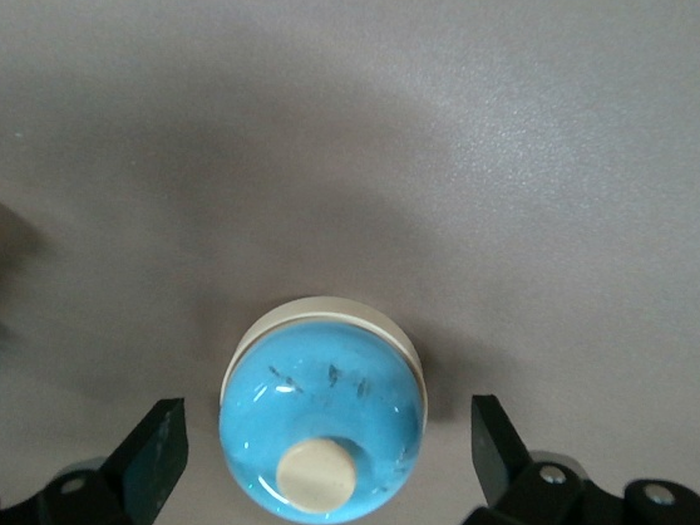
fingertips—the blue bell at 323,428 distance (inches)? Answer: roughly 1.8 inches
